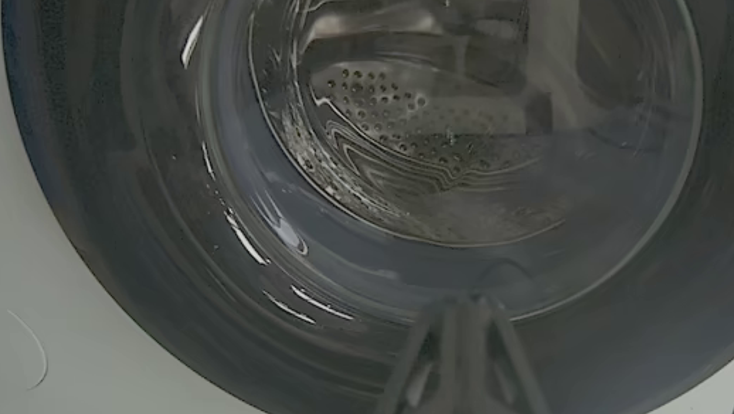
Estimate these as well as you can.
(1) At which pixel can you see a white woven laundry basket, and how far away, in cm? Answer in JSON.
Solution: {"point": null, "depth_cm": null}
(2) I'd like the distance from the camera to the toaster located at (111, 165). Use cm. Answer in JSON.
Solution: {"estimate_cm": null}
(3) What's the depth to the door located at (108, 141)? Use cm. Answer in JSON.
Solution: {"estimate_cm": 45.5}
